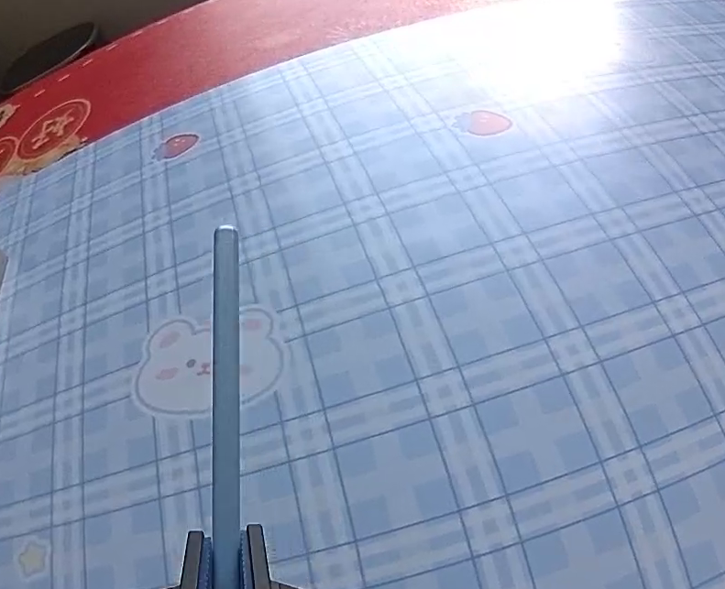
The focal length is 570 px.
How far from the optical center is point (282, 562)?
0.17 meters

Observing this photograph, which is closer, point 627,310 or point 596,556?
point 596,556

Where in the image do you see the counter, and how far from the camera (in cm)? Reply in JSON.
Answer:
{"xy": [552, 47], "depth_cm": 33.0}

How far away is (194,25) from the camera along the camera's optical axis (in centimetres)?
46.6

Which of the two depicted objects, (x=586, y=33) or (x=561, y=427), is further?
(x=586, y=33)

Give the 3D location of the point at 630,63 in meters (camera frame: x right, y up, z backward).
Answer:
(0.176, 0.152, -0.311)

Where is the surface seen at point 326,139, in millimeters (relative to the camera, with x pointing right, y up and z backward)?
(-16, 84, -302)

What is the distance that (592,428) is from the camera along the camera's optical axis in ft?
0.59

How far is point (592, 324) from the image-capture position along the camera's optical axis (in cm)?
20.4

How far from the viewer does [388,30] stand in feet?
1.23

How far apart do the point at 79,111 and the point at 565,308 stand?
15.65 inches

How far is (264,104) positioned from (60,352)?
0.637ft

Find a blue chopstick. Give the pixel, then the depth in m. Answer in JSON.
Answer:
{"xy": [226, 376], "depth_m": 0.129}

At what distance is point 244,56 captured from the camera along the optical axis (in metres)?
0.39

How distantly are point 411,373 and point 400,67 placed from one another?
0.714ft

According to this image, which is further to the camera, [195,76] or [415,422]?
[195,76]

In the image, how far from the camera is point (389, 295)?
228mm

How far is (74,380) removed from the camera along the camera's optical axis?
231 mm

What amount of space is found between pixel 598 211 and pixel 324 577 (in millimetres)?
189
